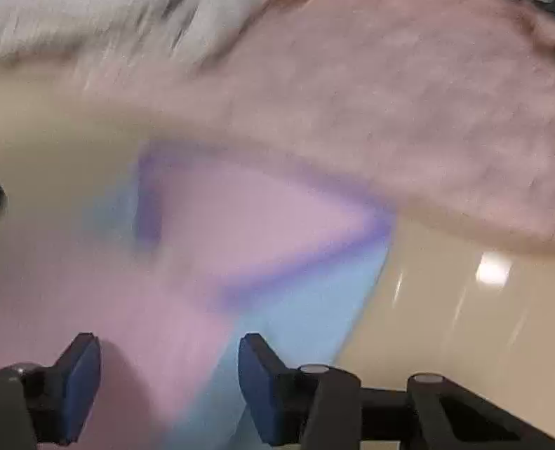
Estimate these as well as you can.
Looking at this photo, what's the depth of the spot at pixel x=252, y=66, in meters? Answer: 0.480 meters
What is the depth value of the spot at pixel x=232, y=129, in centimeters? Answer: 37.1 centimeters
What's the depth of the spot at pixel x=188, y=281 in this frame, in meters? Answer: 0.243 meters
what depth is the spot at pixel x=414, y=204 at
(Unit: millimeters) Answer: 304 millimeters
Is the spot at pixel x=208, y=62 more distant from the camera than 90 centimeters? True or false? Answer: false
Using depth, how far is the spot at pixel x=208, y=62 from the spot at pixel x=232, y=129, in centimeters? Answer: 12.9 centimeters
